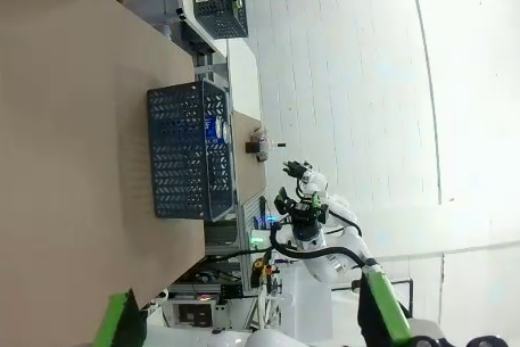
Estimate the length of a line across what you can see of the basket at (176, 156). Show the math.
Actual size ≈ 28.4 cm
Edge pixels: (186, 83), (195, 218)
Size in pixels = √((195 − 186)² + (218 − 83)²) = 135 px
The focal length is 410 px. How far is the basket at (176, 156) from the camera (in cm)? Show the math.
Distance from the camera = focal length × actual size ÷ size in pixels = 410 × 28.4 ÷ 135 = 86.3 cm
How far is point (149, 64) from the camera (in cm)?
87.6
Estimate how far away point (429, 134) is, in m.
3.804
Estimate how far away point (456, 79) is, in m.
3.706
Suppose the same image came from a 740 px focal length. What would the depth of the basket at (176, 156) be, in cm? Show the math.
Distance from the camera = focal length × actual size ÷ size in pixels = 740 × 28.4 ÷ 135 = 155.7 cm
